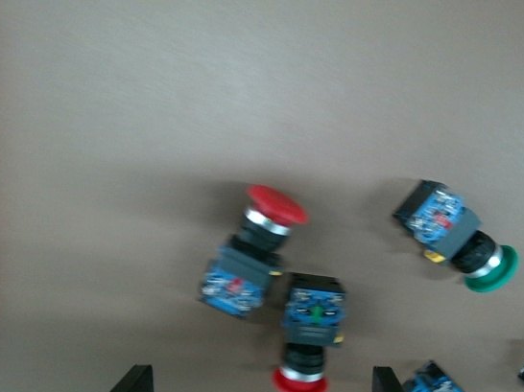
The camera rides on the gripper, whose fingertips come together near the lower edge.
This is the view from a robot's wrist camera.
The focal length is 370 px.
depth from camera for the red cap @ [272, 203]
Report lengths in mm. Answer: 215 mm.
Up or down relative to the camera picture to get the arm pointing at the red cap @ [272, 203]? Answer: Up.
